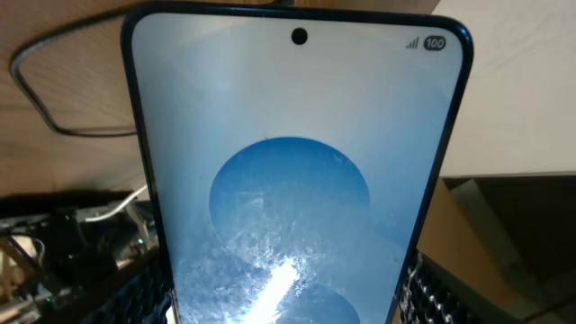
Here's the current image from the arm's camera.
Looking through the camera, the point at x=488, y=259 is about 85.0 centimeters away.
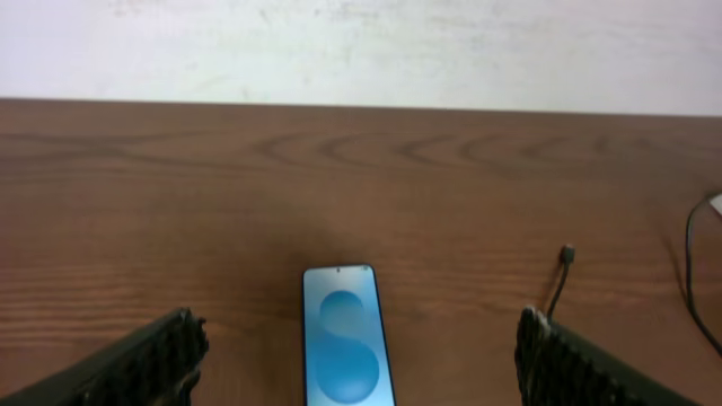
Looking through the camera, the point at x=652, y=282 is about 42.9 centimeters away.
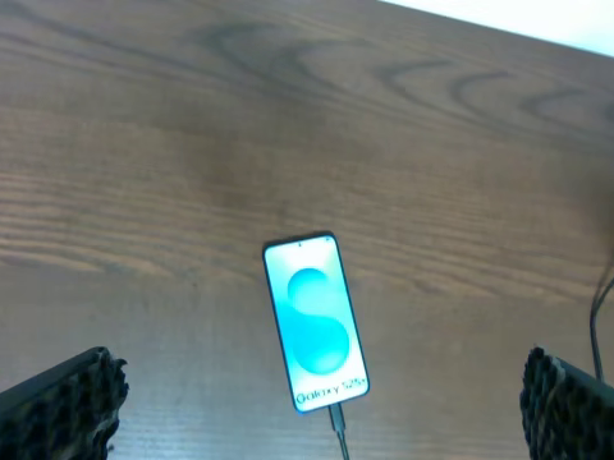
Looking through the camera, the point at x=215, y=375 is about 37.7 centimeters away.
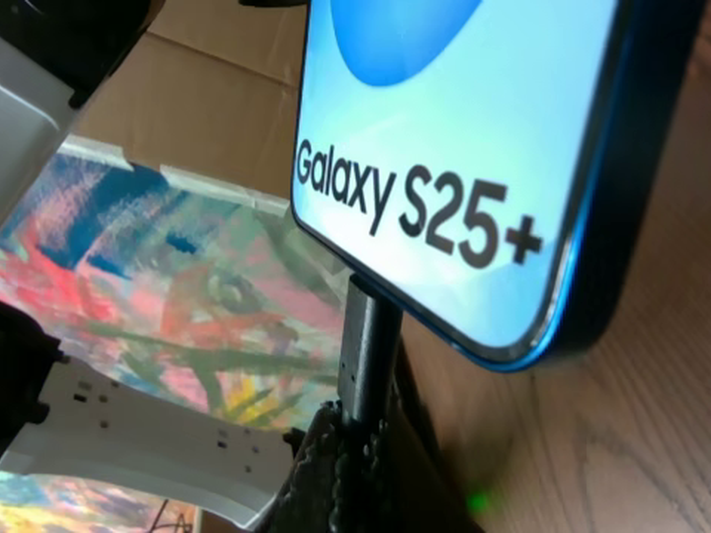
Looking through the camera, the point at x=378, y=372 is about 8.4 centimeters away.
